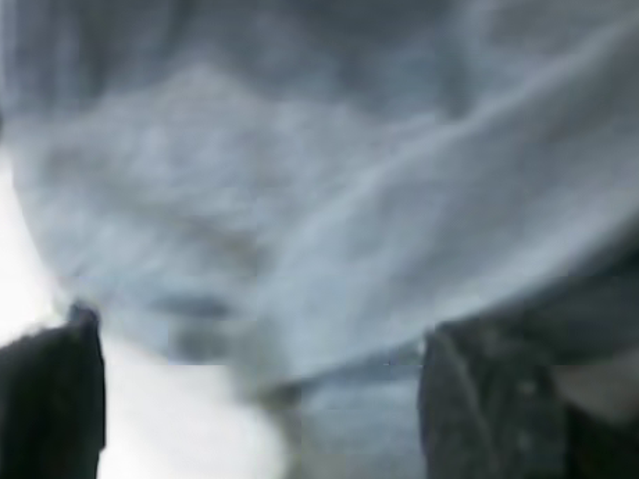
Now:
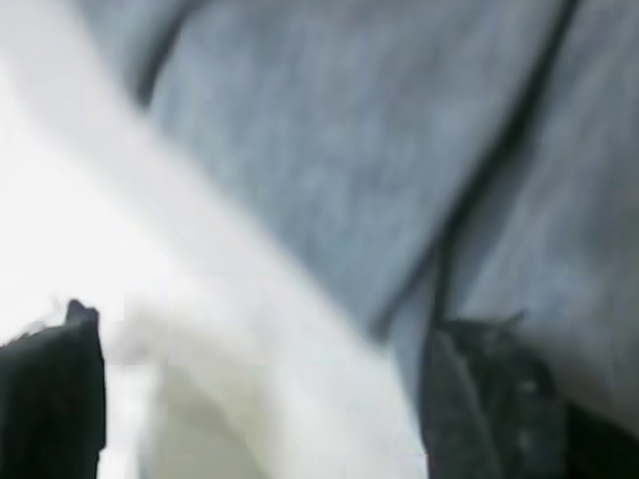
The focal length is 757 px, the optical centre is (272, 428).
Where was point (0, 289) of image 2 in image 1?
out of view
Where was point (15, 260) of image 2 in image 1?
out of view
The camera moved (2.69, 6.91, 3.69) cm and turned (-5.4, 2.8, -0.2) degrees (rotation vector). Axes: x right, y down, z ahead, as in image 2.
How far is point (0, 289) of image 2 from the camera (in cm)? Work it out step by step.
Match in image 1: out of view, so can't triangulate
Estimated depth ~ 13.9 cm
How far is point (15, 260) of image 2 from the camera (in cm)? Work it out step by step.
Match in image 1: out of view, so can't triangulate
Estimated depth ~ 13.9 cm
